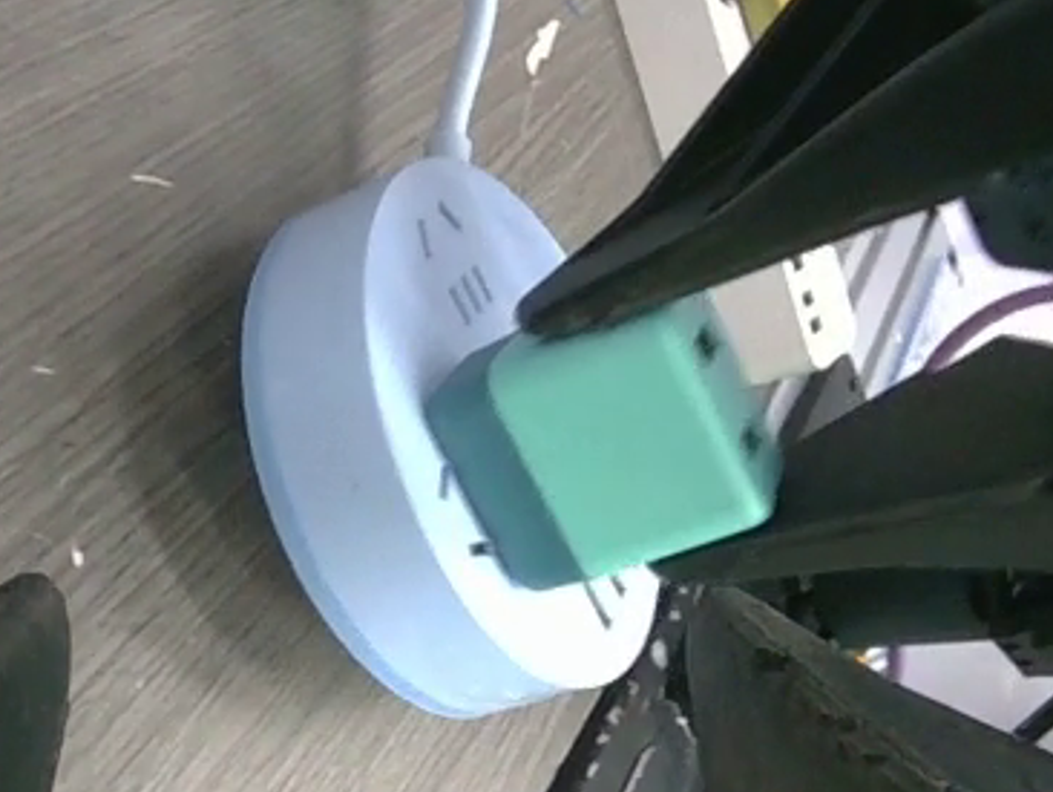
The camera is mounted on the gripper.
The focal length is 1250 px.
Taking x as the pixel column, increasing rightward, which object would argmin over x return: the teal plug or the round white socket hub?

the round white socket hub

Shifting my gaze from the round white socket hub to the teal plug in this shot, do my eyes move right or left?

right

